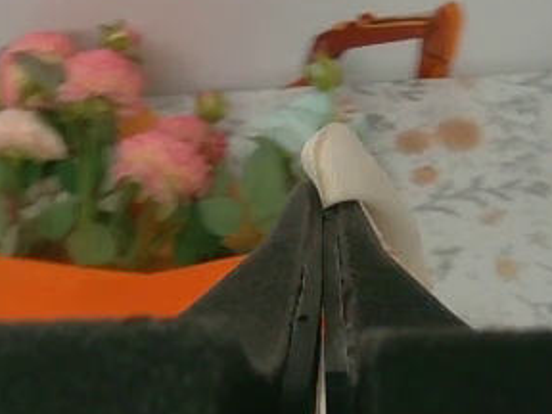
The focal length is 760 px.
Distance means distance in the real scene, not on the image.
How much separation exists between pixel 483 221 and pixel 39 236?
1.120 feet

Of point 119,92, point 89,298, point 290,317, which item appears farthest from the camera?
point 119,92

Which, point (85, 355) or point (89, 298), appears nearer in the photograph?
point (85, 355)

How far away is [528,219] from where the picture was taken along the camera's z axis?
0.584 m

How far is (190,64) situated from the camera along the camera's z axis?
71.0 centimetres

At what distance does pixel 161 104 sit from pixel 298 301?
0.650 m

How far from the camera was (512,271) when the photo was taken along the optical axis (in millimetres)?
560

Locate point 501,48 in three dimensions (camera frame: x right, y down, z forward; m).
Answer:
(0.207, -0.145, 0.669)

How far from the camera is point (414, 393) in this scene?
0.034m

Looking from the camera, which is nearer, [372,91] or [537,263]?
[537,263]

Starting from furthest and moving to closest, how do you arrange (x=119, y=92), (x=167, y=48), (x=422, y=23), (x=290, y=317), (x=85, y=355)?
(x=167, y=48)
(x=422, y=23)
(x=119, y=92)
(x=290, y=317)
(x=85, y=355)

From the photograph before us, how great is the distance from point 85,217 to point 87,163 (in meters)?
0.045

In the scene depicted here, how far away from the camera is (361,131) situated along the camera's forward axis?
0.664 meters

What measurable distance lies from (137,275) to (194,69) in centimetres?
24.8

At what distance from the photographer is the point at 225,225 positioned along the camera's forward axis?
0.576 m

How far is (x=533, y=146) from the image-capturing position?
62.6 centimetres

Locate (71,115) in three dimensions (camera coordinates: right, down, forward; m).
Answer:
(-0.164, -0.074, 0.617)

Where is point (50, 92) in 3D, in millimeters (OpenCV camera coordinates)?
(-181, -93, 614)

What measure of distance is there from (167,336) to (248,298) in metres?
0.056

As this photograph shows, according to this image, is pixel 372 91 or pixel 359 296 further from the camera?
pixel 372 91

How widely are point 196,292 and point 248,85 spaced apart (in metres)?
0.271

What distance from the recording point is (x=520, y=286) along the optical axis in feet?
1.809

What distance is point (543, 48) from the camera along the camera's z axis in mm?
666
